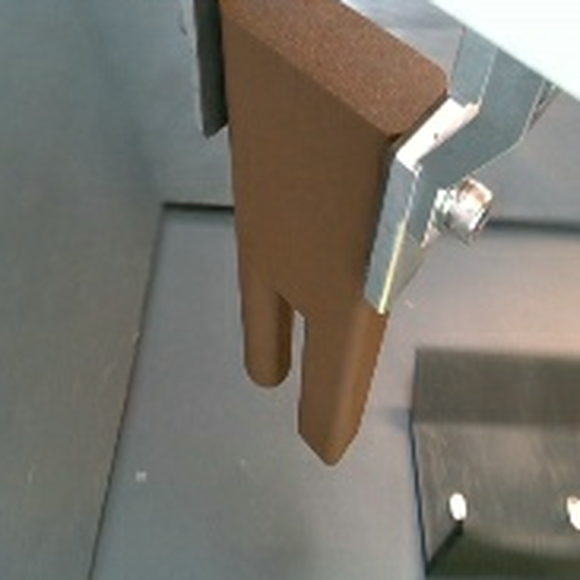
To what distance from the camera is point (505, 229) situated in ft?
1.47

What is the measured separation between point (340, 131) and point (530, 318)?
13.33 inches

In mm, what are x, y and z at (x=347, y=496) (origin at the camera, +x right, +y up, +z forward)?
(38, -104, 335)

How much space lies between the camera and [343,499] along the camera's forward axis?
334mm

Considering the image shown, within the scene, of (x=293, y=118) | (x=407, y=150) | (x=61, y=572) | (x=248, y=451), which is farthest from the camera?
(x=248, y=451)

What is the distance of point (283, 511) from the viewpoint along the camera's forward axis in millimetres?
328

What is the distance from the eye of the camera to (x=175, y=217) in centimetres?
44.3

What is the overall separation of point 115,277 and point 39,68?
0.436 ft

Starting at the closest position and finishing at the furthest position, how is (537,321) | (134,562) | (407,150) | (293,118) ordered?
1. (407,150)
2. (293,118)
3. (134,562)
4. (537,321)

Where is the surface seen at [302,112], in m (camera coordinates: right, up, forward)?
(0.003, 0.035, 0.131)

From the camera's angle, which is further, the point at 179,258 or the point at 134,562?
the point at 179,258

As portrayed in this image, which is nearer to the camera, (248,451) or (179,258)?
(248,451)

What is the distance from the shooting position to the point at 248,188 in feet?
0.55

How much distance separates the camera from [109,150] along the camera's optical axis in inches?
15.79

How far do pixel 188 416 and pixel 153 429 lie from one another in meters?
0.03

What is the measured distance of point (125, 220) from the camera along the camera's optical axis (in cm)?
39.5

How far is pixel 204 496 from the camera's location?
331mm

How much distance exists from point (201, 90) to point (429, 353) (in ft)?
0.78

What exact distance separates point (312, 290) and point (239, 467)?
0.20m

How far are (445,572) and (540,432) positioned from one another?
110mm

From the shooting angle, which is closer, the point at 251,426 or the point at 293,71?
the point at 293,71

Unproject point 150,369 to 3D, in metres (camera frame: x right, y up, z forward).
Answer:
(-0.106, -0.045, 0.372)

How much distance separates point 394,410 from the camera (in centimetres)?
36.6
